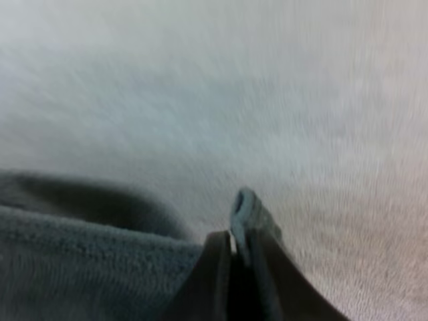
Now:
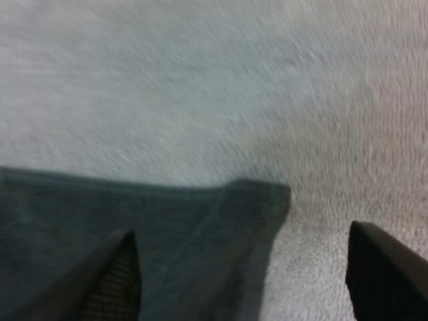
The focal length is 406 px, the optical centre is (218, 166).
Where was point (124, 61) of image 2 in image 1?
[222, 118]
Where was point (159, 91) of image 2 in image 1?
[244, 140]
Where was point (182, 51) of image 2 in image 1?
[263, 117]
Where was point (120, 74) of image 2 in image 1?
[219, 126]
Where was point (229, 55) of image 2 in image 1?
[295, 124]
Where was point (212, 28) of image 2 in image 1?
[285, 106]
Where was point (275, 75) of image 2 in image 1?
[325, 140]
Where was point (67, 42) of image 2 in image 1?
[185, 101]
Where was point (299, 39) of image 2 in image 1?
[343, 121]
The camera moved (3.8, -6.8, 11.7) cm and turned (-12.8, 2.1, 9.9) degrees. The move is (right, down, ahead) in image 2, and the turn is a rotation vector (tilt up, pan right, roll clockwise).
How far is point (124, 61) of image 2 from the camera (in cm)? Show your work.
Match in image 1: (222, 118)
Lens distortion: small
Corrected for the turn = (222, 118) rotated by (12.8, -2.1, -9.9) degrees = (190, 24)
Parallax in x = 190 - 124 = 66 px
Pixels from centre = 190 - 218 = -28 px
Depth = (focal length * move right - pixels from centre * move ahead) / parallax = (406 * 3.8 - (-28) * 11.7) / 66 = (1542.8 - (-327.6)) / 66 = 1870.4 / 66 = 28.3 cm
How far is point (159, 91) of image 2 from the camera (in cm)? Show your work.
Match in image 1: (244, 140)
Lens distortion: small
Corrected for the turn = (244, 140) rotated by (12.8, -2.1, -9.9) degrees = (217, 44)
Parallax in x = 217 - 159 = 58 px
Pixels from centre = 217 - 218 = -1 px
Depth = (focal length * move right - pixels from centre * move ahead) / parallax = (406 * 3.8 - (-1) * 11.7) / 58 = (1542.8 - (-11.7)) / 58 = 1554.5 / 58 = 26.8 cm
